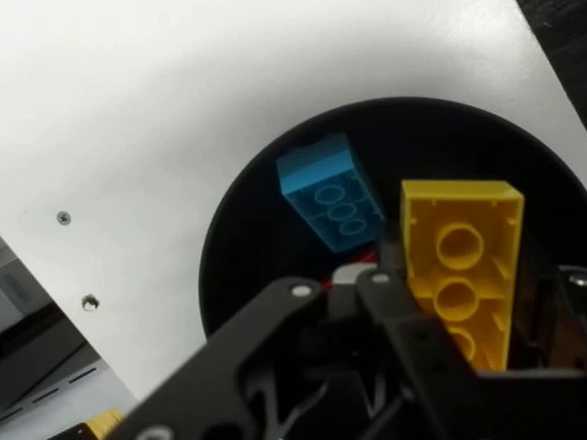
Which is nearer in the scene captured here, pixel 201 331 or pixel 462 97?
pixel 462 97

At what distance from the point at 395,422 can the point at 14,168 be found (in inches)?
11.08

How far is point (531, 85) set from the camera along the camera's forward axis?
24.2 cm

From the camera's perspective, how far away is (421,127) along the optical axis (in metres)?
0.211

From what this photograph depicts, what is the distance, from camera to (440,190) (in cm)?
15.1

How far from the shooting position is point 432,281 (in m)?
0.153

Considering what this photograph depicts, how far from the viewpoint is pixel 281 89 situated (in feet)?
0.868

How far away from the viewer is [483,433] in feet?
0.223

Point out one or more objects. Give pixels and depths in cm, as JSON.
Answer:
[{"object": "black bowl", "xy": [466, 137], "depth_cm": 20.8}, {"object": "yellow brick", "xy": [458, 271], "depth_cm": 15.2}, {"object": "blue brick", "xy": [329, 193], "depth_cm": 22.5}]

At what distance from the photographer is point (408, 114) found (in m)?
0.200

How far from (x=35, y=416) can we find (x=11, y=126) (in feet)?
2.421

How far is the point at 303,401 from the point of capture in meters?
0.119

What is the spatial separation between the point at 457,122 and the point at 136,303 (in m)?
0.208

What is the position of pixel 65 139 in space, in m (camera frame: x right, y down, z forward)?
(-0.119, -0.042, 0.292)

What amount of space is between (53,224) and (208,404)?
251 mm

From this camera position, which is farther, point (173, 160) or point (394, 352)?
point (173, 160)

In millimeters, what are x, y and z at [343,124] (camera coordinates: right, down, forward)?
(20, -38, 206)

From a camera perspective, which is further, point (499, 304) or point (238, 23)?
point (238, 23)
